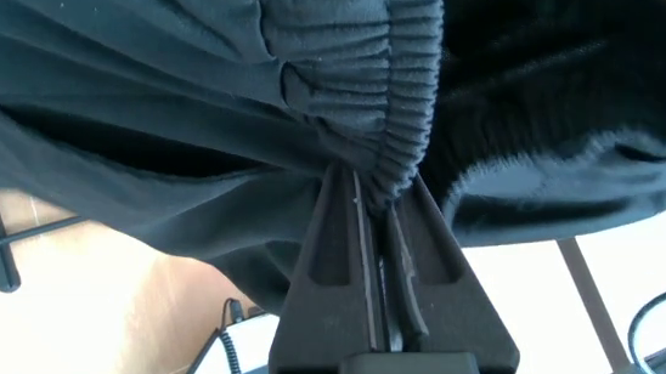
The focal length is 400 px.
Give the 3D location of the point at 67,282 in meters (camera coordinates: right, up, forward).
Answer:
(-0.686, -0.247, 1.028)

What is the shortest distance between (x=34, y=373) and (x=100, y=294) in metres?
0.22

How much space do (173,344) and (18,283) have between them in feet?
1.33

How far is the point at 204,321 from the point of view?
113.6cm

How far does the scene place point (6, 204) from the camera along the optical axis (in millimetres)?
1017

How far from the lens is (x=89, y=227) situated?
106.0 centimetres

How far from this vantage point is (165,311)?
3.645 feet

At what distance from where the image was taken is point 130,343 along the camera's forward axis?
106.4 cm

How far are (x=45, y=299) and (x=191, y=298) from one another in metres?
0.35

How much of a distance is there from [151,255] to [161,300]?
129mm

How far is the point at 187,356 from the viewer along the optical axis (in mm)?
1097

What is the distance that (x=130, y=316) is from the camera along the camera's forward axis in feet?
3.54

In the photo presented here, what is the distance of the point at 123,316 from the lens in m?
1.07

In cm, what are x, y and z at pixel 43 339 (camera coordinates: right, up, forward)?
(-71.7, -37.8, 98.4)

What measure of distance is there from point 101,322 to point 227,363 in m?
0.39

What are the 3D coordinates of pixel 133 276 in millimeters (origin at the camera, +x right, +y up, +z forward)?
(-550, -247, 1097)

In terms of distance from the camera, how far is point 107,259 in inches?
42.38
